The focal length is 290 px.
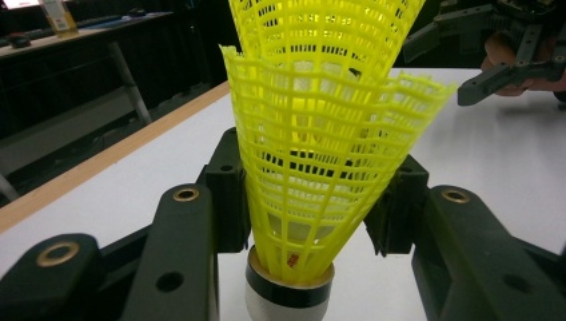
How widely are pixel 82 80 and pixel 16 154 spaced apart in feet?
1.489

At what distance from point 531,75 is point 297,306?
0.875 ft

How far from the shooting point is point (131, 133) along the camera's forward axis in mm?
1959

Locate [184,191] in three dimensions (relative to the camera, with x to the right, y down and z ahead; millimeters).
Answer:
(-26, 9, 77)

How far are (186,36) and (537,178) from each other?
2.269m

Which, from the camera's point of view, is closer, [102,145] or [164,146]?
[164,146]

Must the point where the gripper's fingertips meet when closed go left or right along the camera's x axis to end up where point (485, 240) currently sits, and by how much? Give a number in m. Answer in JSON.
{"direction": "right", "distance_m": 0.032}

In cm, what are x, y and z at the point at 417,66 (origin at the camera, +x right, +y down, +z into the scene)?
(27.7, -19.1, 58.7)

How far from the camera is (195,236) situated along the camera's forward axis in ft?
0.201

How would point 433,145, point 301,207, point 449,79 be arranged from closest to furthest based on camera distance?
point 301,207, point 433,145, point 449,79

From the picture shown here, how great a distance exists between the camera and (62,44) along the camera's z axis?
37.43 inches

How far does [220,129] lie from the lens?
0.419 metres

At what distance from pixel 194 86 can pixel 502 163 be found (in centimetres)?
239.2

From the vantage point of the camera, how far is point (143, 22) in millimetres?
1152

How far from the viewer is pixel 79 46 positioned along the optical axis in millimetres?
992

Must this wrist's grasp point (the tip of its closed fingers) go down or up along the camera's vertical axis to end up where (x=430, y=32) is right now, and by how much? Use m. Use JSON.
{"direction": "up", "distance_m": 0.135}

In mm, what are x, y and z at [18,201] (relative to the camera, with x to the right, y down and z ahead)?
(-335, 53, 365)

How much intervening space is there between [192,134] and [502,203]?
1.194 ft

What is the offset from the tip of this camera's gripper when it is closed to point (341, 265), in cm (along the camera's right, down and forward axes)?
(3.1, 6.8, 9.2)

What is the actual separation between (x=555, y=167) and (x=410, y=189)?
0.276 m

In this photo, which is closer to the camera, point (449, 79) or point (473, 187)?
point (473, 187)

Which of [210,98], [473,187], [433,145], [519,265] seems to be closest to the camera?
[519,265]

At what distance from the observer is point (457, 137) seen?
32.2 cm

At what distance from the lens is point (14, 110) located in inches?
50.96

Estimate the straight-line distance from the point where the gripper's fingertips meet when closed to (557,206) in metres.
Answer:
0.231

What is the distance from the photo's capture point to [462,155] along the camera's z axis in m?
0.292

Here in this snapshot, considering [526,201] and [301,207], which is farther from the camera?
[526,201]
